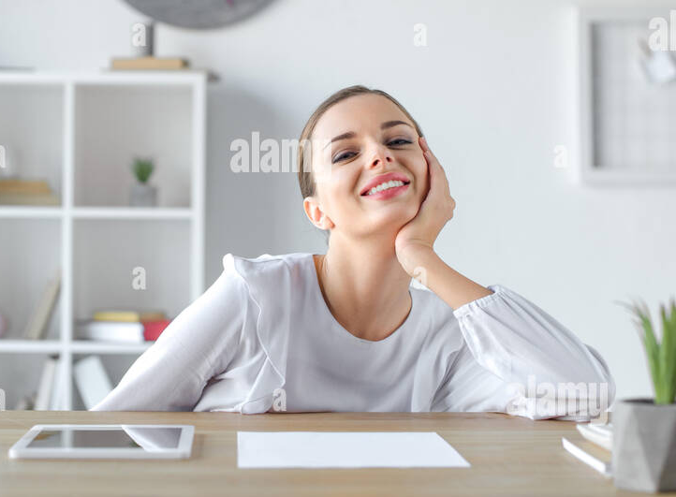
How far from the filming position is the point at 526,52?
10.7ft

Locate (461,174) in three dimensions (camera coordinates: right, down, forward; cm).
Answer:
(41, -25, 328)

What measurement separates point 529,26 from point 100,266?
1.62 meters

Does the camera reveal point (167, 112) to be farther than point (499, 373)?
Yes

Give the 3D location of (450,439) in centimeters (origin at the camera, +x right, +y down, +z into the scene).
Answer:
(13, 22, 117)

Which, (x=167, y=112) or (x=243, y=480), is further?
(x=167, y=112)

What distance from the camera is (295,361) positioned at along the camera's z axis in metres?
1.52

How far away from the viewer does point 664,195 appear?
331 centimetres

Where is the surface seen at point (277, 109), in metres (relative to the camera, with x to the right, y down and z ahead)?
(-0.20, -0.46, 3.20)

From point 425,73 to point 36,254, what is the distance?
1.41 metres

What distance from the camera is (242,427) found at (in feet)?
4.02

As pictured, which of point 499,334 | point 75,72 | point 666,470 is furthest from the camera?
point 75,72

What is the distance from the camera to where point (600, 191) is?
10.8 feet

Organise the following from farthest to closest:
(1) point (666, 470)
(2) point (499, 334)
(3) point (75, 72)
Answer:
(3) point (75, 72) → (2) point (499, 334) → (1) point (666, 470)

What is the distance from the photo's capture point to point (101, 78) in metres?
2.85

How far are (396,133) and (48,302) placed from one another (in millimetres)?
1642

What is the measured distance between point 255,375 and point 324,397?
0.11 meters

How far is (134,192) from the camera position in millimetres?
3003

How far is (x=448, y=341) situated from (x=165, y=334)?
456 millimetres

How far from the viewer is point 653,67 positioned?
3.30 metres

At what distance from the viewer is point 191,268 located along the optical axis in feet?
10.3

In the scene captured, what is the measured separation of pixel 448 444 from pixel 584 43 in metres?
2.39
